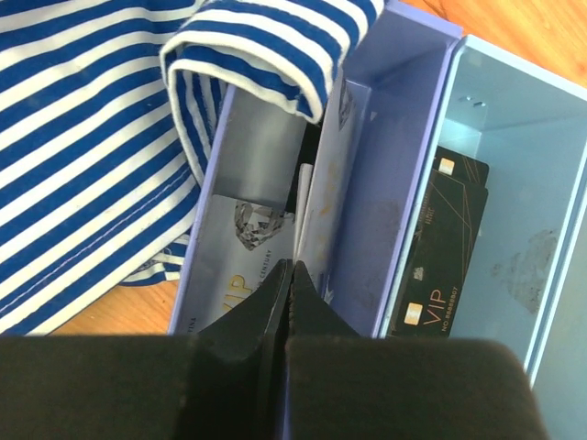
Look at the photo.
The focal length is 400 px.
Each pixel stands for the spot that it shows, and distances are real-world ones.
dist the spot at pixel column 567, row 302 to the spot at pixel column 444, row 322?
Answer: 83mm or so.
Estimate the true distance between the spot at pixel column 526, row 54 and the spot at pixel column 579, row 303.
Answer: Just about 152mm.
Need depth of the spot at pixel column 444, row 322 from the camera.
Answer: Approximately 210mm.
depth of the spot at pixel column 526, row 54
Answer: The camera is 234mm from the spot at pixel column 526, row 54.
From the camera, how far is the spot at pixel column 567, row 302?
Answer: I'd estimate 227mm.
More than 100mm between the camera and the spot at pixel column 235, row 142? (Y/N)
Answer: Y.
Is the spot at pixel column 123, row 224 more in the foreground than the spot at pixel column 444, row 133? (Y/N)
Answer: Y.
